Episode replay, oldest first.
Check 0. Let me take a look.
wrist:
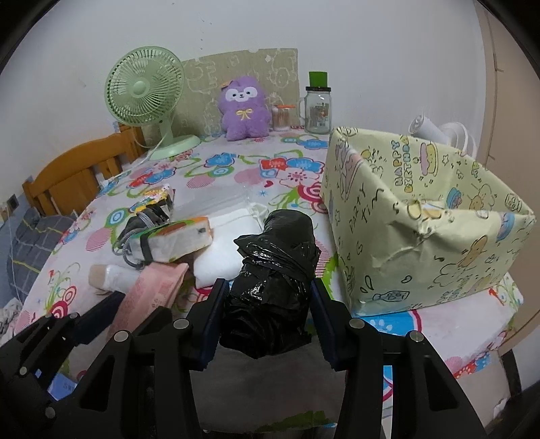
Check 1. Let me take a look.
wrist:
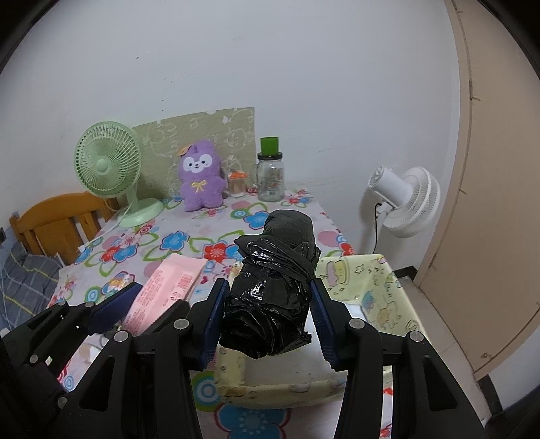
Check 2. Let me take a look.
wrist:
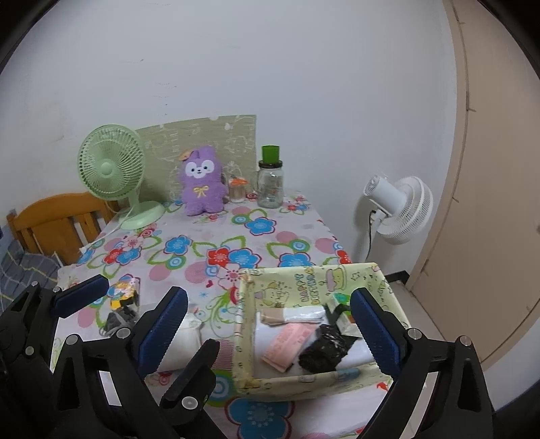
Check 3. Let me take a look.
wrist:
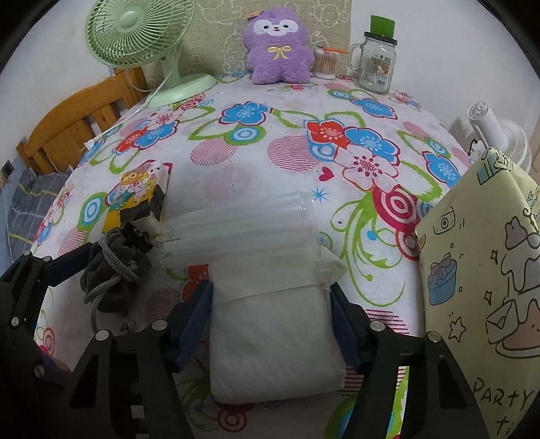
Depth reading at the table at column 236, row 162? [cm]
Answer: 19.8 cm.
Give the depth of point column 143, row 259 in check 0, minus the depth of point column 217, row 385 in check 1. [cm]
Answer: 3.7 cm.
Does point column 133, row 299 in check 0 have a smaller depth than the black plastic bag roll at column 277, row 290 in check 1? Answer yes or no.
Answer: No.
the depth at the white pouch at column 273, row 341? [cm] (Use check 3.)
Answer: 9.0 cm.
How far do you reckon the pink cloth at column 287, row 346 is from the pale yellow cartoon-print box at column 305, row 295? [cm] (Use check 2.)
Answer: 7.9 cm.
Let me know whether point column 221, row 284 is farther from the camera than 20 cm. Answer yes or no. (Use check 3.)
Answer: No.
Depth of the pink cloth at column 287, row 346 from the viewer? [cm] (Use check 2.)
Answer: 25.6 cm.
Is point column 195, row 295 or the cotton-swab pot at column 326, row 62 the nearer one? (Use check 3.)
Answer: Point column 195, row 295.
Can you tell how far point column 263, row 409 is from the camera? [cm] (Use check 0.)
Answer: 9.6 cm.
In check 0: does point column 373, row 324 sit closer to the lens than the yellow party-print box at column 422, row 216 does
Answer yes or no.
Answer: No.
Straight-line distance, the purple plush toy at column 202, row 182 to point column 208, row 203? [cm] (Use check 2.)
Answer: 6.8 cm.
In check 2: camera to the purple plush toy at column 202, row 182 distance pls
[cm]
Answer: 59.4 cm.
